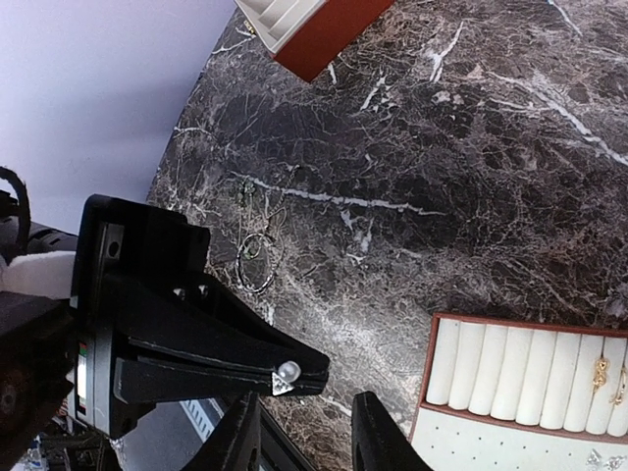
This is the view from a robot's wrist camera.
<question>Nearer to camera: the spot at x=417, y=214, or the spot at x=172, y=236? Return JSON.</question>
<answer>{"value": "spot at x=172, y=236"}</answer>
<question>So is the spot at x=549, y=293 further from the camera than 40 cm, would you say? Return JSON.</question>
<answer>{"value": false}</answer>
<question>When you look at this picture and think about how far things are from the camera, which would you say is nearer, the spot at x=509, y=332 or the spot at x=535, y=48? Return JSON.</question>
<answer>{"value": "spot at x=509, y=332"}</answer>
<question>Report the depth value at the spot at x=97, y=64. Use cm. Return JSON.</question>
<answer>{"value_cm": 48.3}</answer>
